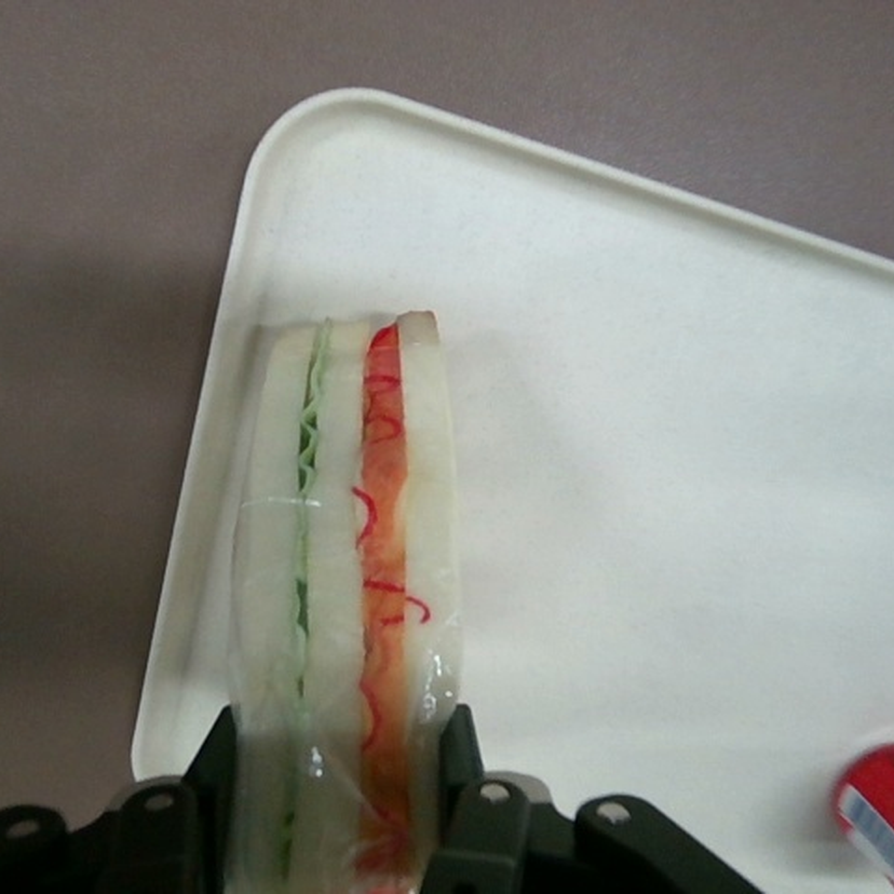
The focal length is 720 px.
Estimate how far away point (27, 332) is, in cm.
22.9
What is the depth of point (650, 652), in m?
0.269
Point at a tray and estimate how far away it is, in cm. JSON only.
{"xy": [736, 468], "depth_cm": 25.1}
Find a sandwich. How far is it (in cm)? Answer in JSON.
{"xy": [349, 557], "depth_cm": 15.2}
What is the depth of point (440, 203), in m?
0.222
